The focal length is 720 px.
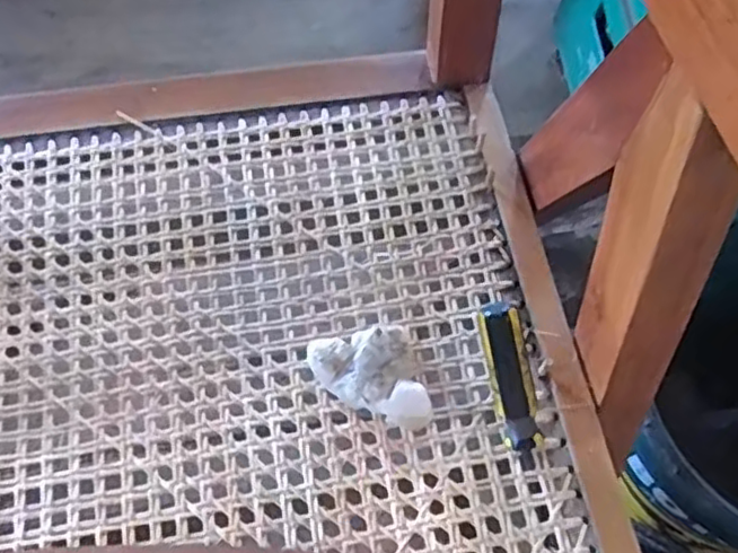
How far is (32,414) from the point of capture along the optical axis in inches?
17.06

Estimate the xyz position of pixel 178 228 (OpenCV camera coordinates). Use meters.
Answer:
(-0.130, -0.033, 0.489)

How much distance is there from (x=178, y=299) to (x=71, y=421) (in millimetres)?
97

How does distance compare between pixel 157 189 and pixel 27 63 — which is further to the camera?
pixel 27 63

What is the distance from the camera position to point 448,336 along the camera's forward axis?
45.9 cm

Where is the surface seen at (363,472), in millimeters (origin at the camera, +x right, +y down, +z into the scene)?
(-3, 115, 422)

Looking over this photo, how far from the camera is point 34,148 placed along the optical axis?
1.684 ft

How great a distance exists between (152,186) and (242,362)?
0.147 metres

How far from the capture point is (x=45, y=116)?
529mm

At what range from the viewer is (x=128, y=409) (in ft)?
1.427

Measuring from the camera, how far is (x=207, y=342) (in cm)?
45.4

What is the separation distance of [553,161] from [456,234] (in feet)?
0.263

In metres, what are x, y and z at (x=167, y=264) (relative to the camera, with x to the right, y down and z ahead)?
(-0.134, -0.008, 0.478)

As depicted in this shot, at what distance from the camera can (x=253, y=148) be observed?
0.517m

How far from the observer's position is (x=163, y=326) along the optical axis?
18.04 inches

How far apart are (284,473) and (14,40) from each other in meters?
0.984

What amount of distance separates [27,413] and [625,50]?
1.286ft

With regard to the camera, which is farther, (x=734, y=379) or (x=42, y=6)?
(x=734, y=379)

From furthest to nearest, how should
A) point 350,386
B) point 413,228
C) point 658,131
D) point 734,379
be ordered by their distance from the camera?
point 734,379 > point 413,228 > point 350,386 > point 658,131

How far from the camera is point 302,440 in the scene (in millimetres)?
430

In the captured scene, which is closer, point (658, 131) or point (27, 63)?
point (658, 131)

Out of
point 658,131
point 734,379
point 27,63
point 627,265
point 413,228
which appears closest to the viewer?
point 658,131

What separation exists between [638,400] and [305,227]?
241 mm
